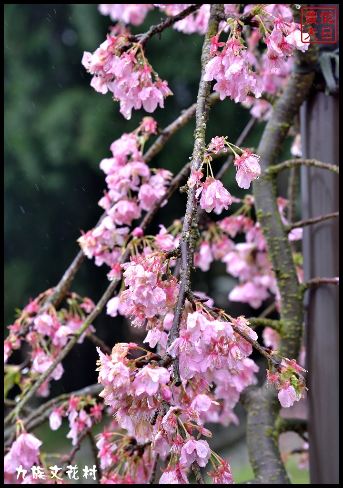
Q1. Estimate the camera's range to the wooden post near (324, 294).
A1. Roughly 0.848 meters.

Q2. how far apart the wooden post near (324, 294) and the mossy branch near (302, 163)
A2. Roughly 0.162 meters.

